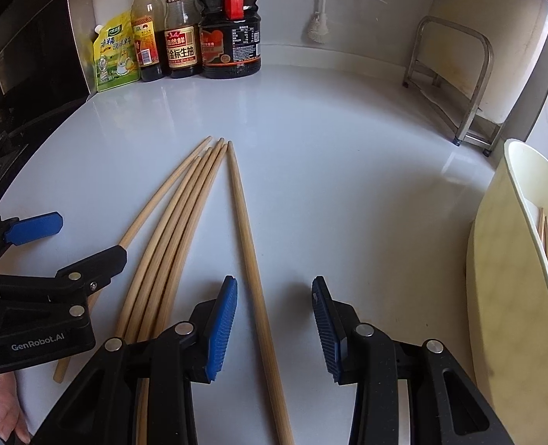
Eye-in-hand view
Tell me the distance from the camera to point (104,248). Measure in m. Answer in a sentence.

In camera coordinates, point (104,248) has a depth of 0.142m.

Tell me the distance from the camera to point (96,267). Measure in m. Answer in a sentence.

In camera coordinates, point (96,267) has a depth of 0.103m.

Tell me the distance from the camera to point (216,348). Measure in m. Answer in a sentence.

In camera coordinates, point (216,348) has a depth of 0.075m.

Tell me the distance from the camera to point (371,155). Measure in m. Answer in a sentence.

In camera coordinates, point (371,155) has a depth of 0.211m.

Tell me the distance from the camera to point (182,80). Measure in m. Answer in a sentence.

In camera coordinates, point (182,80) has a depth of 0.345m.

